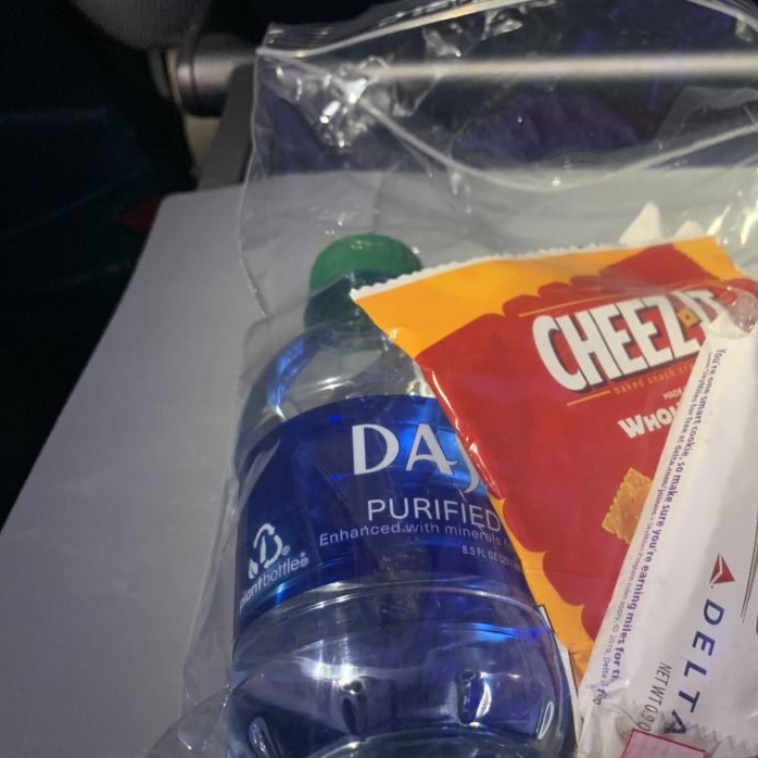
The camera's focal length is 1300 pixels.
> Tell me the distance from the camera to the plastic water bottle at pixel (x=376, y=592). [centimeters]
approx. 26.7 cm
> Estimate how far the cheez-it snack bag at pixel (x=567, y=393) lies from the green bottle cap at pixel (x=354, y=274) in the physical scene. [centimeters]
approx. 6.2 cm
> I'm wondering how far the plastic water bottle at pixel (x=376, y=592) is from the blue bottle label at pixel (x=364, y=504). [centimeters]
approx. 1.8 cm
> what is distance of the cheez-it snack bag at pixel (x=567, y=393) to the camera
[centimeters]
approx. 28.3 cm
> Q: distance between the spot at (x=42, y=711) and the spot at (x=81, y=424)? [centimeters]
approx. 8.8 cm
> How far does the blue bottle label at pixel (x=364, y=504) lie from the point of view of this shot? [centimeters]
approx. 26.5 cm
